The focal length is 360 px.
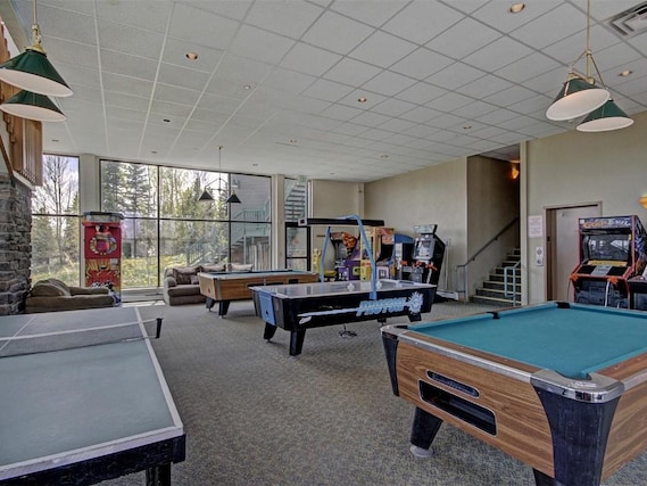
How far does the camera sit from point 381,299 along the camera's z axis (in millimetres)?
4769

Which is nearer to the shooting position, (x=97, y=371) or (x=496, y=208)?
(x=97, y=371)

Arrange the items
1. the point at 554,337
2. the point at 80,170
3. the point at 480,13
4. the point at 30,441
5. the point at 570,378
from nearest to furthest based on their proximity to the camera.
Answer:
1. the point at 30,441
2. the point at 570,378
3. the point at 554,337
4. the point at 480,13
5. the point at 80,170

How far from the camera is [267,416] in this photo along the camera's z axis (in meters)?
2.84

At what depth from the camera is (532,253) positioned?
6.88 m

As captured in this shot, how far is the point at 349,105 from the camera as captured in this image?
17.4 ft

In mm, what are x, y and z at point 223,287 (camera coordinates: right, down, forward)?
(-1754, 782, 6418)

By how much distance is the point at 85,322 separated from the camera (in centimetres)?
295

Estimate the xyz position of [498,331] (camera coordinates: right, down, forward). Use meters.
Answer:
(1.15, 0.58, 2.31)

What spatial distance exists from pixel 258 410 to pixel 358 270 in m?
7.29

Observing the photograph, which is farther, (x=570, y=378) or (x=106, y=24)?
(x=106, y=24)

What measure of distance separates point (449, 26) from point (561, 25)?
3.39 ft

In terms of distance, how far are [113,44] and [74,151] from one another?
546 cm

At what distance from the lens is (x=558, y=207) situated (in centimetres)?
648

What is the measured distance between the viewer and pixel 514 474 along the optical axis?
2032mm

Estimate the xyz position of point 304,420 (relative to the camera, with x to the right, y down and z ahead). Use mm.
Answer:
(-142, 1353, 2747)

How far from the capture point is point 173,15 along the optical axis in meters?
3.25

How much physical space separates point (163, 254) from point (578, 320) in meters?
9.01

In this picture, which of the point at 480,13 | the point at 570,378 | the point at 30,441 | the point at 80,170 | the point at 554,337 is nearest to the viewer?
the point at 30,441

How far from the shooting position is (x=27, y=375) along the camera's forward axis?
164 cm

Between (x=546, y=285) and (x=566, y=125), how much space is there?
288 centimetres

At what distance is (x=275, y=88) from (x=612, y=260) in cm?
518

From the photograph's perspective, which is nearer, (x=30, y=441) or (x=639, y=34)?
(x=30, y=441)
